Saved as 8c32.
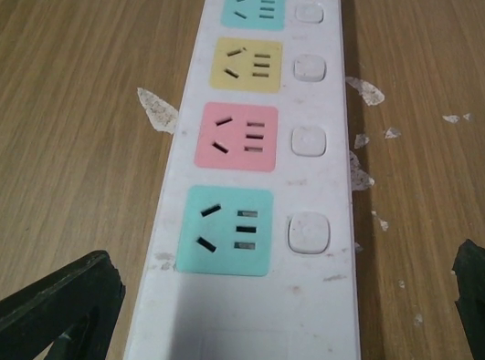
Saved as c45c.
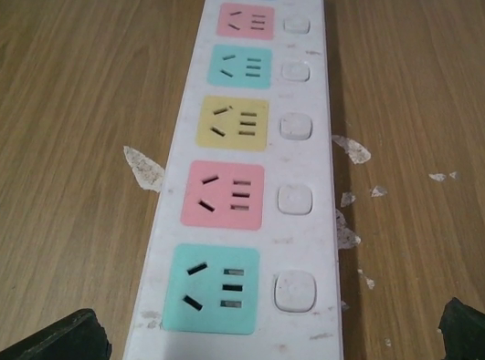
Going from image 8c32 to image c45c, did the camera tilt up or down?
up
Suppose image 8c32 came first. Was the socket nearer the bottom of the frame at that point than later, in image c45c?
no
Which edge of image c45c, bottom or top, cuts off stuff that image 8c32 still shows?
bottom
